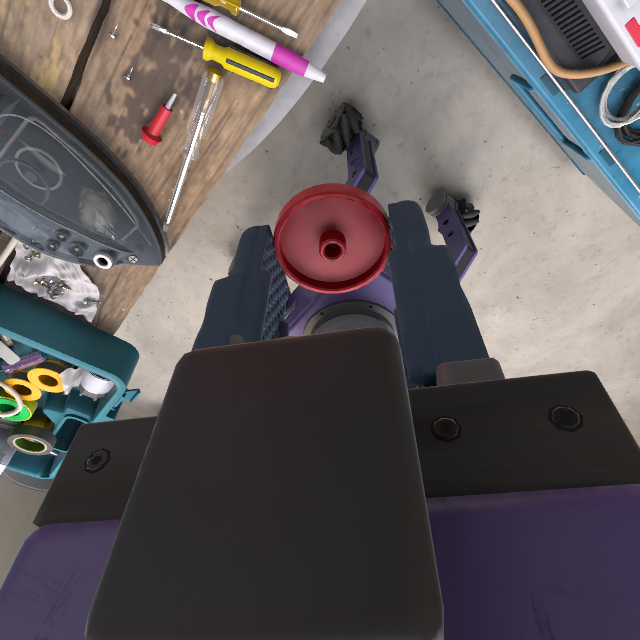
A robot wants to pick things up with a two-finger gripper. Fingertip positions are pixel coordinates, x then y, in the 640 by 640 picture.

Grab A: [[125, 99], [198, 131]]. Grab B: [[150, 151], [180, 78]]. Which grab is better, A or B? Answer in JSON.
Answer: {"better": "B", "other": "blocked"}

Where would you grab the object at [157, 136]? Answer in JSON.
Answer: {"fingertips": [[140, 152], [187, 73]]}

